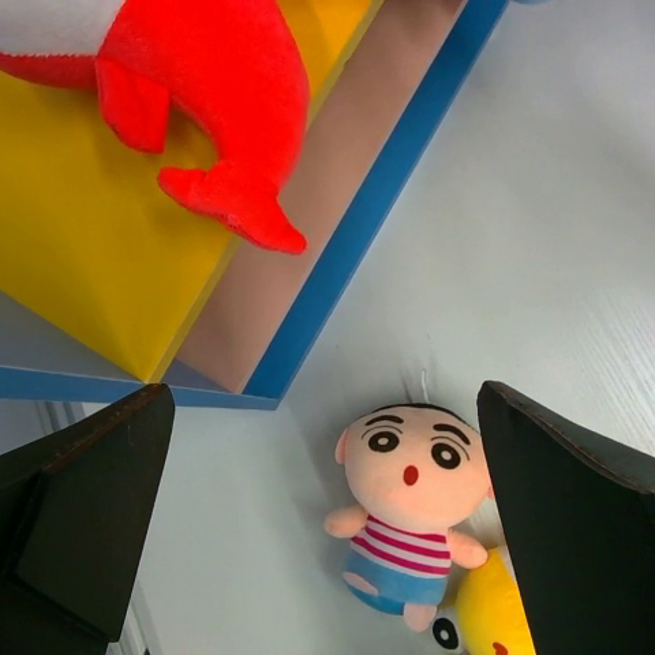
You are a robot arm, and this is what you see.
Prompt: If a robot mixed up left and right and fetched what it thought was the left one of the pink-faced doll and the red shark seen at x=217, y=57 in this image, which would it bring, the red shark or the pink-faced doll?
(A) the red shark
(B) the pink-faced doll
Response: B

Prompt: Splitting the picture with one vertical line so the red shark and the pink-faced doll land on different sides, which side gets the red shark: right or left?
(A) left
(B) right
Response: A

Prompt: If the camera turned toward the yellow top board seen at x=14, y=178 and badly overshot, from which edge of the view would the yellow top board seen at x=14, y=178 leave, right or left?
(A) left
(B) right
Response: B

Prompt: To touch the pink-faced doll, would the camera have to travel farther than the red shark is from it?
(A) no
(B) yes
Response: B

